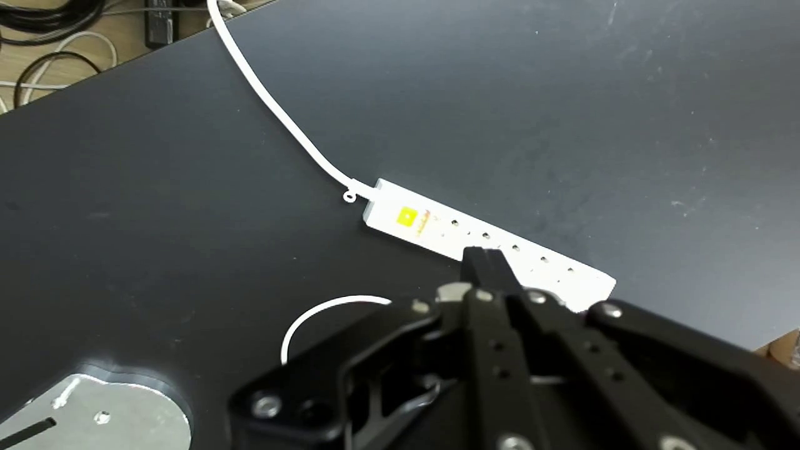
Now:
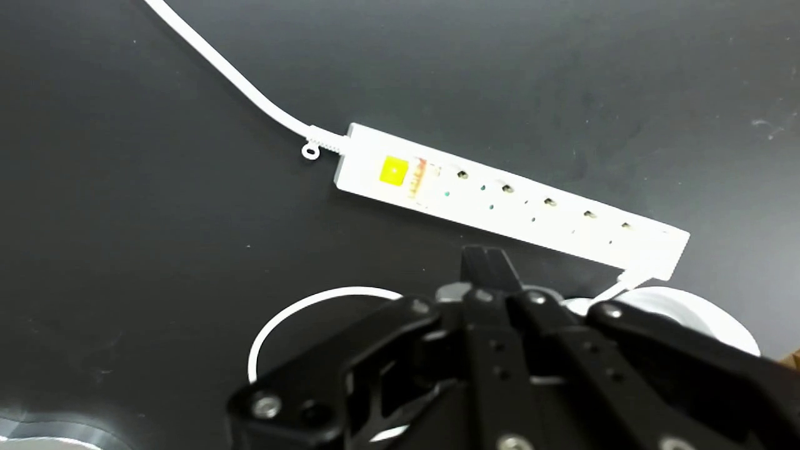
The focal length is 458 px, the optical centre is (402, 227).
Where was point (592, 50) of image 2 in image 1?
[556, 142]
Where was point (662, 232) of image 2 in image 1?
[595, 277]
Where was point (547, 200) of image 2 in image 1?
[514, 246]
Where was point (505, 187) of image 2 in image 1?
[484, 234]
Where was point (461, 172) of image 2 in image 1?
[454, 221]
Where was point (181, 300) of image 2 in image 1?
[240, 293]
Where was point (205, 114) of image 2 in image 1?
[278, 162]
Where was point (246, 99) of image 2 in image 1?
[308, 155]
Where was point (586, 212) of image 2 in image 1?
[542, 258]
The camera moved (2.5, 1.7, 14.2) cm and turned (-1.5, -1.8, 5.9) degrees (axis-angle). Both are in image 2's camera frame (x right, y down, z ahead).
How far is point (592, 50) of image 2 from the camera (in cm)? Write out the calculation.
In image 1: (556, 142)
Lens distortion: small
Corrected for the turn = (556, 142) rotated by (1.5, 1.8, -5.9) degrees = (563, 112)
Shift in y = 112 - 50 = 62 px
Pixels from centre = 112 - 227 = -115 px
Depth = (focal length × move down - pixels from centre × move ahead) / shift = (458 × 1.7 - (-115) × 14.2) / 62 = (778.6 - (-1633)) / 62 = 2411.6 / 62 = 38.9 cm
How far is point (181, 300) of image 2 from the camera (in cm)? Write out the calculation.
In image 1: (240, 293)
Lens distortion: small
Corrected for the turn = (240, 293) rotated by (1.5, 1.8, -5.9) degrees = (263, 296)
Shift in x = 263 - 181 = 82 px
Pixels from centre = 263 - 402 = -139 px
Depth = (focal length × move right - pixels from centre × move ahead) / shift = (458 × 2.5 - (-139) × 14.2) / 82 = (1145 - (-1973.8)) / 82 = 3118.8 / 82 = 38.0 cm
